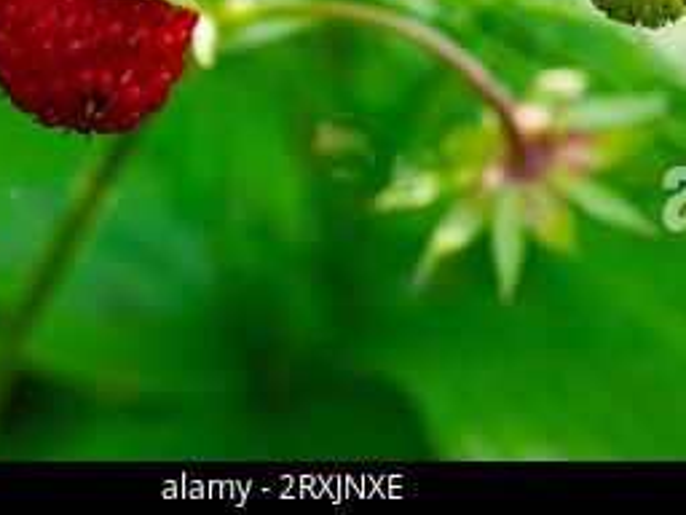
The segment joining the ripe red strawberry at (79,36) and the strawberry plant stalk at (400,30) has a length of 4.2cm.
The estimated depth of the strawberry plant stalk at (400,30) from the camera is 20.1cm.
The ripe red strawberry at (79,36) appears at a camera distance of 16.4cm.
From where the picture was taken, the spot at pixel (368,312) is about 25.4cm away.
In the depth comparison of the spot at pixel (247,111) and the spot at pixel (164,4), the closer one is the spot at pixel (164,4).
The spot at pixel (247,111) and the spot at pixel (368,312) sit about 2.4cm from each other.
